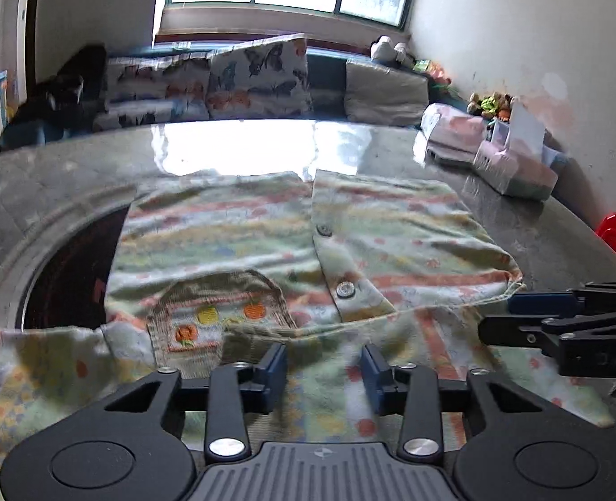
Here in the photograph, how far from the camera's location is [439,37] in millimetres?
2217

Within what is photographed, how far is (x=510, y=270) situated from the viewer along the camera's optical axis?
0.26 m

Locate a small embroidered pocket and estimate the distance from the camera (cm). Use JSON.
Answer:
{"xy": [215, 310], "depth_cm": 19.4}

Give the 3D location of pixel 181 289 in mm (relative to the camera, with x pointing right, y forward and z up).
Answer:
(-81, 200, -24)

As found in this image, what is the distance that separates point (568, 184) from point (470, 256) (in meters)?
1.82

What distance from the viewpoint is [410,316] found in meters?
0.19

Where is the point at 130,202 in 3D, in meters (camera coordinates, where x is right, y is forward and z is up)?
(-0.169, 0.281, 0.047)

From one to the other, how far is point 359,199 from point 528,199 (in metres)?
0.33

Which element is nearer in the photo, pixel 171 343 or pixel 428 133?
pixel 171 343

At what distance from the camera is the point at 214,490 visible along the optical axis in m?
0.04

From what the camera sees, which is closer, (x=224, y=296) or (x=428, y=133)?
(x=224, y=296)

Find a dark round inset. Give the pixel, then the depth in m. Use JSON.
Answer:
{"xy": [67, 279], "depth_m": 0.197}

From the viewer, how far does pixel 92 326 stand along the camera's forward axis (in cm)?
17.3

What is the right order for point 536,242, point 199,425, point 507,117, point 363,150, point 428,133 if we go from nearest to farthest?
1. point 199,425
2. point 536,242
3. point 363,150
4. point 428,133
5. point 507,117

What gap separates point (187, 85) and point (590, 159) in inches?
87.19

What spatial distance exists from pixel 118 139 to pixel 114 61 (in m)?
1.52

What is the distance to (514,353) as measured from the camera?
0.18 metres

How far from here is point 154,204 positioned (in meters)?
0.28

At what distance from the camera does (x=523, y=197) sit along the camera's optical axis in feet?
1.44
